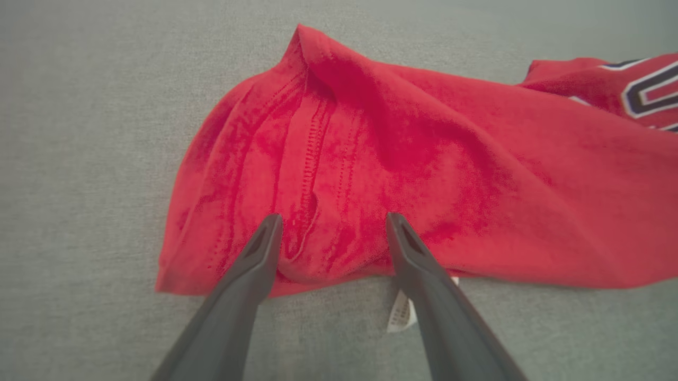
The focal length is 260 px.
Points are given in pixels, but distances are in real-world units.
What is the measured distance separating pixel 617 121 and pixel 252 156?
0.612 ft

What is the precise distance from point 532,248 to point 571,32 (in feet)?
1.167

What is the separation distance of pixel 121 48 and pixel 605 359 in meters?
0.337

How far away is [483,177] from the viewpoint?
0.368ft

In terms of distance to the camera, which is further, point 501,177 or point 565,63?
point 565,63

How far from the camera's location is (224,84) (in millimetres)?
163

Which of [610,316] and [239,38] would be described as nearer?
[610,316]

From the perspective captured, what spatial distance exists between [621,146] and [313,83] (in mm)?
161

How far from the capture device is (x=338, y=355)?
10.0 centimetres

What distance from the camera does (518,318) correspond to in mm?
117

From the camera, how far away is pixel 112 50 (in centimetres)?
17.5

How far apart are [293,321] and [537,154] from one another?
0.448 ft

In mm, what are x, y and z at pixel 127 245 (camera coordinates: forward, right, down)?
(108, -90, 26)

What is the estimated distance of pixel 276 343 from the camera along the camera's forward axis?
0.325ft

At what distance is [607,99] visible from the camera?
134 mm

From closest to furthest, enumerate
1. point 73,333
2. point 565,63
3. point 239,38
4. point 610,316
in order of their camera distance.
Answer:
point 73,333, point 610,316, point 565,63, point 239,38

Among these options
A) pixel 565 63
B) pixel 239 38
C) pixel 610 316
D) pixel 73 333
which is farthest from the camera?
pixel 239 38

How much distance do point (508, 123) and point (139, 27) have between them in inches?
10.52

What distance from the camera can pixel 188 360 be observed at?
0.171ft

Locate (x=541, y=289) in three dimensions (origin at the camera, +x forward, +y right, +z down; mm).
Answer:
(124, 99, 51)

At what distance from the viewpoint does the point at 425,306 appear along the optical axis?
7.0 centimetres

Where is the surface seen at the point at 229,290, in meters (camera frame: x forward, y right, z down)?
(0.069, -0.029, 0.028)

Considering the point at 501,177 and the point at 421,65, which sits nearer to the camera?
the point at 501,177
